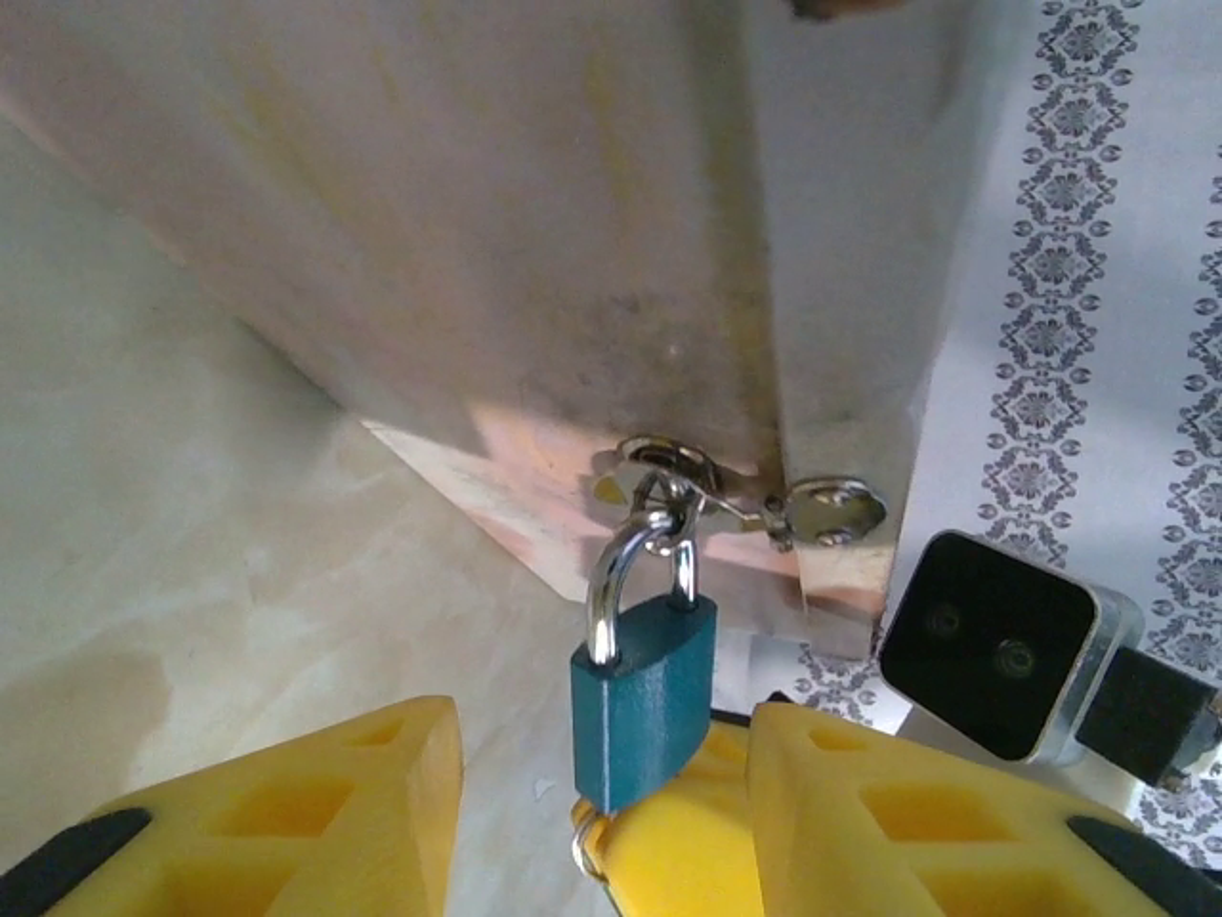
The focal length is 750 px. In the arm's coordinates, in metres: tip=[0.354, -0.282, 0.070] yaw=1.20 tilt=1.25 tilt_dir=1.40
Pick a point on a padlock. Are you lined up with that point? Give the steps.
Padlock: at (642, 663)
Going straight down, the gripper lands at: (263, 664)
Error right in the picture ≈ 0.012 m
Error up in the picture ≈ 0.004 m
Picture right, in the arm's axes = (cos(yaw), sin(yaw)) = (cos(1.20), sin(1.20)) = (0.362, 0.932)
Picture up, in the arm's axes = (-sin(yaw), cos(yaw)) = (-0.932, 0.362)
Move = error right × picture right + error up × picture up = 0.012 × (0.362, 0.932) + 0.004 × (-0.932, 0.362) = (0.001, 0.013) m
Target = tip + move = (0.354, -0.282) + (0.001, 0.013) = (0.355, -0.269) m
Distance to move = √(0.001² + 0.013²) = 0.013 m
Lined up (within 0.02 m)? 0.013 < 0.02, so yes
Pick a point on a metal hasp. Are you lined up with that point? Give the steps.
Metal hasp: at (829, 511)
Going straight down, the gripper lands at: (263, 664)
Error right in the picture ≈ 0.016 m
Error up in the picture ≈ 0.028 m
Picture right, in the arm's axes = (cos(yaw), sin(yaw)) = (cos(1.20), sin(1.20)) = (0.362, 0.932)
Picture up, in the arm's axes = (-sin(yaw), cos(yaw)) = (-0.932, 0.362)
Move = error right × picture right + error up × picture up = 0.016 × (0.362, 0.932) + 0.028 × (-0.932, 0.362) = (-0.020, 0.025) m
Target = tip + move = (0.354, -0.282) + (-0.020, 0.025) = (0.334, -0.257) m
Distance to move = √((-0.020)² + 0.025²) = 0.032 m
Lined up (within 0.02 m)? 0.032 ≥ 0.02, so no
